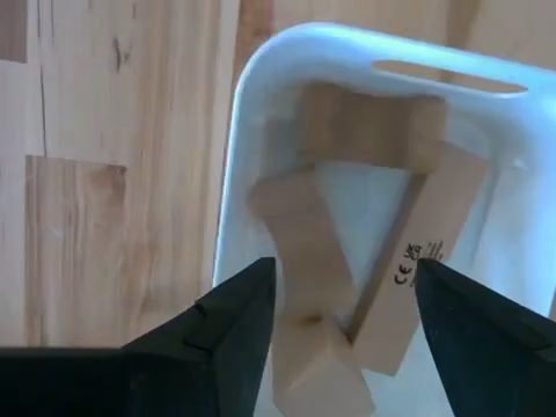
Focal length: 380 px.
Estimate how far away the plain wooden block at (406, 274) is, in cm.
19.5
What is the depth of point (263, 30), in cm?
17.6
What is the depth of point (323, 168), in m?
0.189
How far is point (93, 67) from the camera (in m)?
0.168
